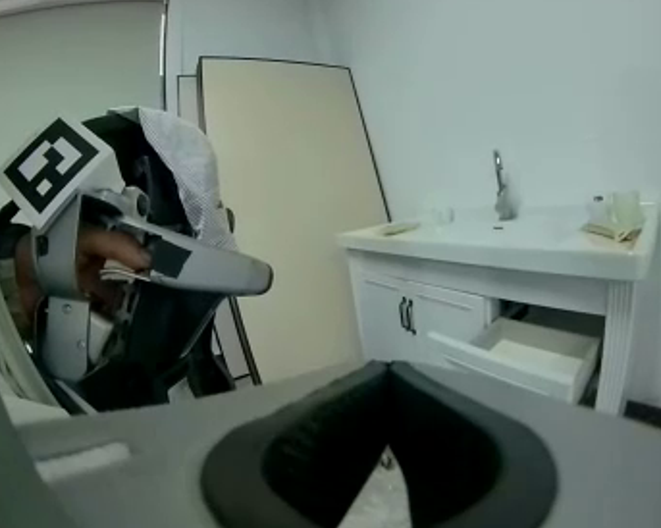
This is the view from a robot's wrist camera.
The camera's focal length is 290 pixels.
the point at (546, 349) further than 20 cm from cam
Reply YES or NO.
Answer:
YES
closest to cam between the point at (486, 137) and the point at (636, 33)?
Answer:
point at (636, 33)
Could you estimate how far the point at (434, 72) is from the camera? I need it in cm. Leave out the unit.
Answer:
107
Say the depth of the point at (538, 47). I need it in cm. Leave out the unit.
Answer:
65
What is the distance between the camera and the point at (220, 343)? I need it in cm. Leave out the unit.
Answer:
166
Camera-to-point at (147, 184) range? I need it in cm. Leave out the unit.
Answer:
48
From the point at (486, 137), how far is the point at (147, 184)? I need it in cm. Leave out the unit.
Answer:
110
